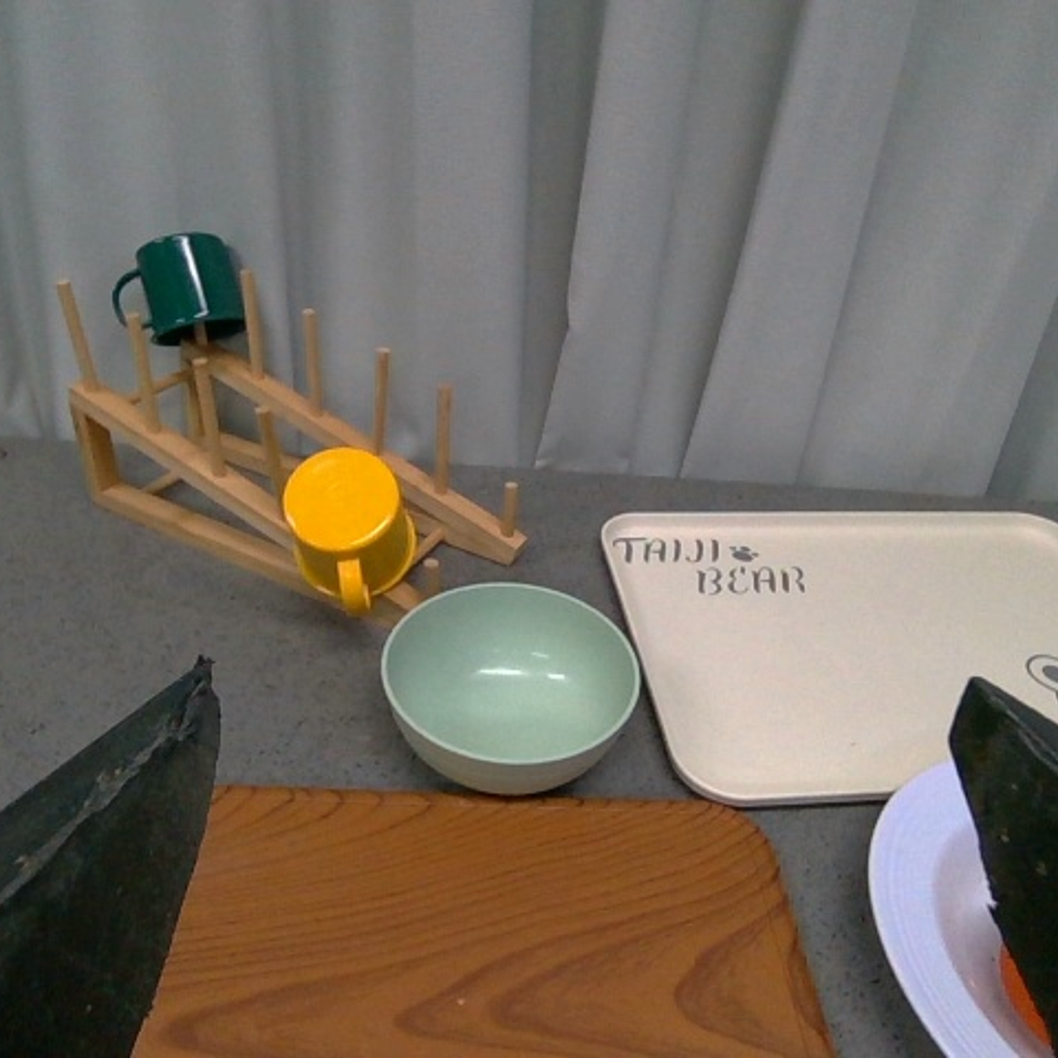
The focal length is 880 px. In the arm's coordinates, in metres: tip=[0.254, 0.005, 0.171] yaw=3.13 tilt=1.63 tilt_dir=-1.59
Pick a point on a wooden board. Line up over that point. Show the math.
Wooden board: pixel (479, 929)
Going straight down, the gripper lands: below the picture
Offset right in the picture ≈ -0.009 m
Offset up in the picture ≈ 0.182 m
Picture right, in the arm's axes = (cos(yaw), sin(yaw)) = (cos(3.13), sin(3.13)) = (-1.000, 0.012)
Picture up, in the arm's axes = (-sin(yaw), cos(yaw)) = (-0.012, -1.000)
Move = offset right × picture right + offset up × picture up = -0.009 × (-1.000, 0.012) + 0.182 × (-0.012, -1.000) = (0.007, -0.182) m
New position = tip + move = (0.254, 0.005) + (0.007, -0.182) = (0.261, -0.177) m
Length of the move = √(0.007² + (-0.182)²) = 0.182 m
Already lined up (within 0.02 m)? 0.182 ≥ 0.02, so no
